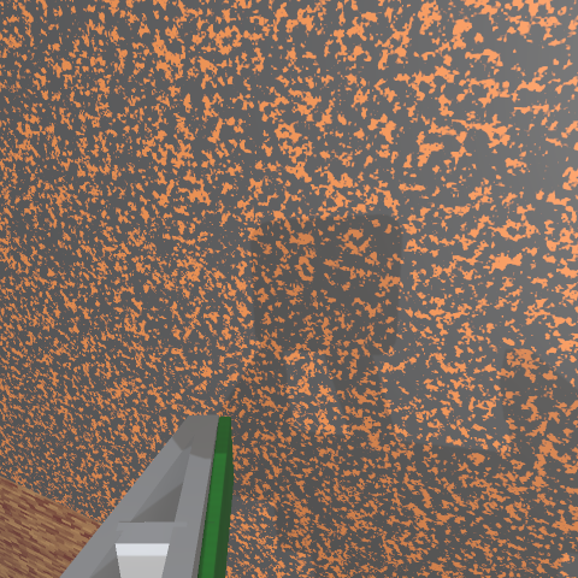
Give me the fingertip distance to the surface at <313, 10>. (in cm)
13.5 cm
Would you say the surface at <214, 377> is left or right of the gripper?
Left
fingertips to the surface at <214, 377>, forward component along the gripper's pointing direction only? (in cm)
14.4 cm
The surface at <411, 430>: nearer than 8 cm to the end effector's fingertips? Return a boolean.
False
